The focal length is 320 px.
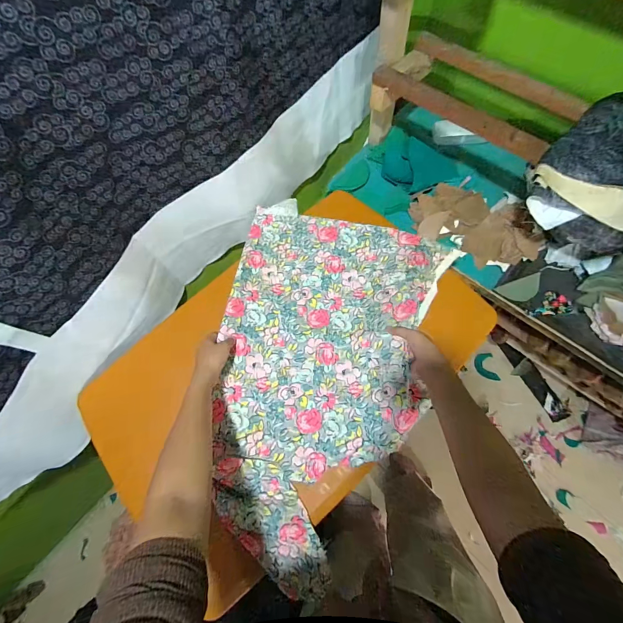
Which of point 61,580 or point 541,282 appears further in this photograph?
point 61,580

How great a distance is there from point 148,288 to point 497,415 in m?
1.227

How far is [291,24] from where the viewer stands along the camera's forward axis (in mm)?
550

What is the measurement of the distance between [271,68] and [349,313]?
0.464m

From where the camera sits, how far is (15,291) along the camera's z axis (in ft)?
1.446

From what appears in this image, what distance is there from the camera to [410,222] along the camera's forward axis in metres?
0.819

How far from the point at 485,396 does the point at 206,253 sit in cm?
111.3

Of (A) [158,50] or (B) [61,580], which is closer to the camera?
(A) [158,50]

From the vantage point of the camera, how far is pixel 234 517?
51.9 cm

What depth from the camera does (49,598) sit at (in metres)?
1.083

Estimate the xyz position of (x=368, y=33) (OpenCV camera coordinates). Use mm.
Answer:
(123, -605, 706)

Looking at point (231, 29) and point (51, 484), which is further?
point (51, 484)

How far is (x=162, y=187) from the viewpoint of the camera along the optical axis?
57.0 cm

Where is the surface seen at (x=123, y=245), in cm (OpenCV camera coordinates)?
(-32.9, -11.6, 56.7)

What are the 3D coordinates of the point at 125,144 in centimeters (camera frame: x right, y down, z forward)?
(-27.4, -24.6, 47.8)

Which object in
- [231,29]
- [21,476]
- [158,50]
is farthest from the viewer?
[21,476]

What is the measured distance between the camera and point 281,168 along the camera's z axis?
77.1 centimetres

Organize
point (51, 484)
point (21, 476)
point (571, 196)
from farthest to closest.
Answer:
point (51, 484) > point (21, 476) > point (571, 196)

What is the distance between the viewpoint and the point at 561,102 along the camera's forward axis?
2.112 feet

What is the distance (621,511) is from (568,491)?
15.2 centimetres

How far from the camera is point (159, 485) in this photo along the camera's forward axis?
0.371m

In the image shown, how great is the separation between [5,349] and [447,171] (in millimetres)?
987

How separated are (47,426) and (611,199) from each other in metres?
1.079
